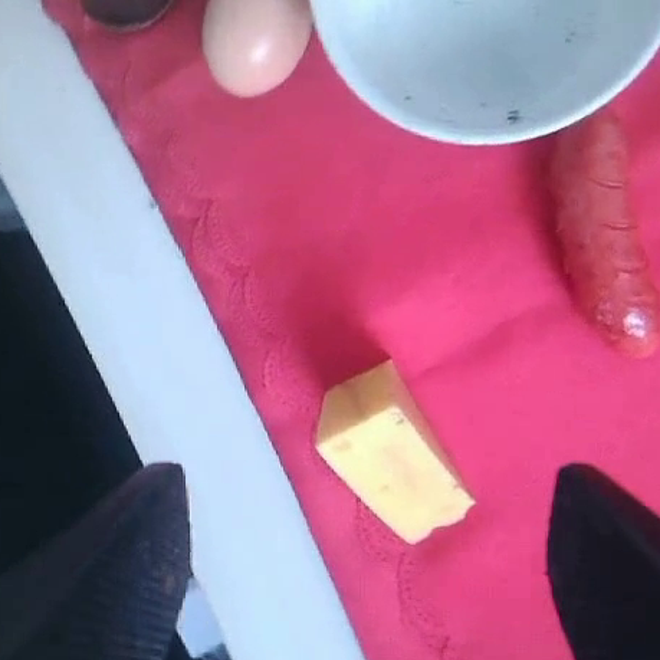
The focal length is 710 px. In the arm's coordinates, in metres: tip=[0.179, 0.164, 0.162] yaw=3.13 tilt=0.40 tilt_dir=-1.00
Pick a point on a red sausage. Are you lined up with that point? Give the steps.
Red sausage: at (617, 295)
Going straight down, the gripper lands at: (458, 390)
Error right in the picture ≈ 0.058 m
Error up in the picture ≈ 0.040 m
Picture right, in the arm's axes = (cos(yaw), sin(yaw)) = (cos(3.13), sin(3.13)) = (-1.000, 0.012)
Picture up, in the arm's axes = (-sin(yaw), cos(yaw)) = (-0.012, -1.000)
Move = error right * picture right + error up * picture up = 0.058 * (-1.000, 0.012) + 0.040 * (-0.012, -1.000) = (-0.058, -0.039) m
New position = tip + move = (0.179, 0.164) + (-0.058, -0.039) = (0.121, 0.125) m
Length of the move = sqrt((-0.058)^2 + (-0.039)^2) = 0.070 m
Lined up (within 0.02 m)? 0.070 >= 0.02, so no
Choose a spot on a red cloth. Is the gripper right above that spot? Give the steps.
Red cloth: at (345, 240)
Going straight down, the gripper lands at: (458, 390)
Error right in the picture ≈ -0.050 m
Error up in the picture ≈ 0.061 m
Picture right, in the arm's axes = (cos(yaw), sin(yaw)) = (cos(3.13), sin(3.13)) = (-1.000, 0.012)
Picture up, in the arm's axes = (-sin(yaw), cos(yaw)) = (-0.012, -1.000)
Move = error right * picture right + error up * picture up = -0.050 * (-1.000, 0.012) + 0.061 * (-0.012, -1.000) = (0.049, -0.062) m
New position = tip + move = (0.179, 0.164) + (0.049, -0.062) = (0.228, 0.102) m
Length of the move = sqrt(0.049^2 + (-0.062)^2) = 0.079 m
Lined up (within 0.02 m)? 0.079 >= 0.02, so no
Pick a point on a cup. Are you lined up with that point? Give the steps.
Cup: at (457, 71)
Going straight down, the gripper lands at: (458, 390)
Error right in the picture ≈ -0.005 m
Error up in the picture ≈ 0.131 m
Picture right, in the arm's axes = (cos(yaw), sin(yaw)) = (cos(3.13), sin(3.13)) = (-1.000, 0.012)
Picture up, in the arm's axes = (-sin(yaw), cos(yaw)) = (-0.012, -1.000)
Move = error right * picture right + error up * picture up = -0.005 * (-1.000, 0.012) + 0.131 * (-0.012, -1.000) = (0.003, -0.131) m
New position = tip + move = (0.179, 0.164) + (0.003, -0.131) = (0.182, 0.033) m
Length of the move = sqrt(0.003^2 + (-0.131)^2) = 0.131 m
Lined up (within 0.02 m)? 0.131 >= 0.02, so no
